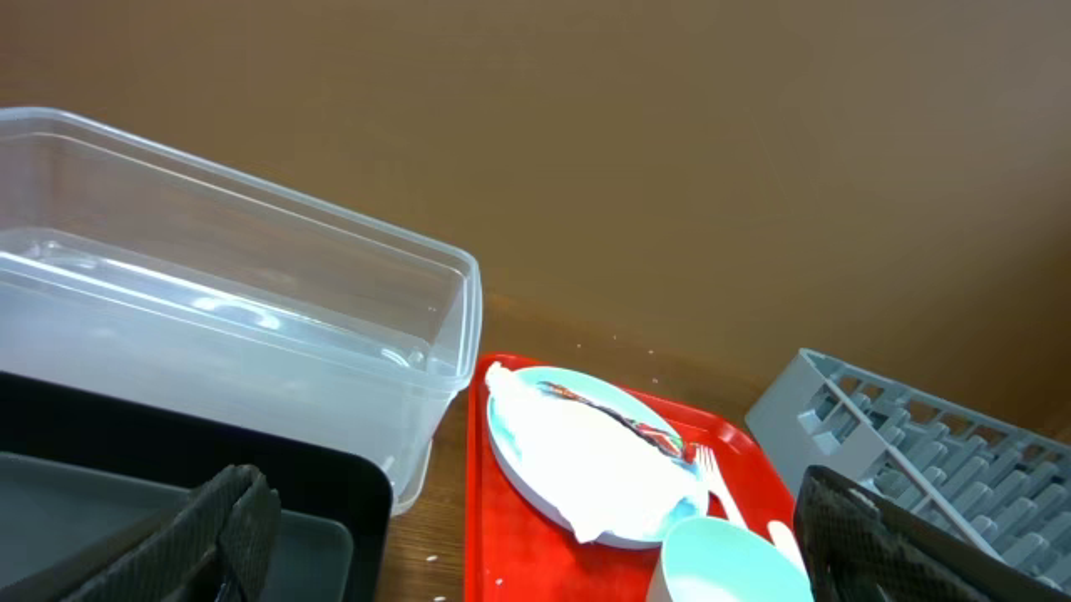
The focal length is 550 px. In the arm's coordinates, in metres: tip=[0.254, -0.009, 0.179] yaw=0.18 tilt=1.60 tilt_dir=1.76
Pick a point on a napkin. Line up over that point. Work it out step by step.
Napkin: pixel (578, 469)
Going straight down, the gripper lands: below the image
Gap right in the image: about 0.098 m
Gap up in the image: about 0.220 m
Image right, in the arm's axes = (cos(yaw), sin(yaw)) = (cos(0.18), sin(0.18)) = (0.984, 0.179)
Image up, in the arm's axes = (-sin(yaw), cos(yaw)) = (-0.179, 0.984)
Move = gap right * image right + gap up * image up = 0.098 * (0.984, 0.179) + 0.220 * (-0.179, 0.984) = (0.057, 0.234) m
New position = tip + move = (0.254, -0.009) + (0.057, 0.234) = (0.311, 0.225) m
Distance to move = sqrt(0.057^2 + 0.234^2) = 0.241 m
Lined up to begin with (within 0.02 m)? 0.241 >= 0.02, so no
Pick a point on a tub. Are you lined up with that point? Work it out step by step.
Tub: pixel (233, 335)
Going straight down, the gripper lands: below the image
Gap right in the image: about -0.110 m
Gap up in the image: about 0.145 m
Image right, in the arm's axes = (cos(yaw), sin(yaw)) = (cos(0.18), sin(0.18)) = (0.984, 0.179)
Image up, in the arm's axes = (-sin(yaw), cos(yaw)) = (-0.179, 0.984)
Move = gap right * image right + gap up * image up = -0.110 * (0.984, 0.179) + 0.145 * (-0.179, 0.984) = (-0.134, 0.123) m
New position = tip + move = (0.254, -0.009) + (-0.134, 0.123) = (0.120, 0.114) m
Distance to move = sqrt((-0.134)^2 + 0.123^2) = 0.182 m
Lined up (within 0.02 m)? 0.182 >= 0.02, so no
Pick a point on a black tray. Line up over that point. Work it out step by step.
Black tray: pixel (102, 485)
Going straight down, the gripper lands: below the image
Gap right in the image: about -0.149 m
Gap up in the image: about 0.128 m
Image right, in the arm's axes = (cos(yaw), sin(yaw)) = (cos(0.18), sin(0.18)) = (0.984, 0.179)
Image up, in the arm's axes = (-sin(yaw), cos(yaw)) = (-0.179, 0.984)
Move = gap right * image right + gap up * image up = -0.149 * (0.984, 0.179) + 0.128 * (-0.179, 0.984) = (-0.170, 0.099) m
New position = tip + move = (0.254, -0.009) + (-0.170, 0.099) = (0.084, 0.090) m
Distance to move = sqrt((-0.170)^2 + 0.099^2) = 0.197 m
Lined up to begin with (within 0.02 m)? 0.197 >= 0.02, so no
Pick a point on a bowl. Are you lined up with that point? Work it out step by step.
Bowl: pixel (728, 561)
Going straight down, the gripper lands: below the image
Gap right in the image: about 0.202 m
Gap up in the image: about 0.177 m
Image right, in the arm's axes = (cos(yaw), sin(yaw)) = (cos(0.18), sin(0.18)) = (0.984, 0.179)
Image up, in the arm's axes = (-sin(yaw), cos(yaw)) = (-0.179, 0.984)
Move = gap right * image right + gap up * image up = 0.202 * (0.984, 0.179) + 0.177 * (-0.179, 0.984) = (0.167, 0.210) m
New position = tip + move = (0.254, -0.009) + (0.167, 0.210) = (0.421, 0.201) m
Distance to move = sqrt(0.167^2 + 0.210^2) = 0.268 m
Lined up (within 0.02 m)? 0.268 >= 0.02, so no
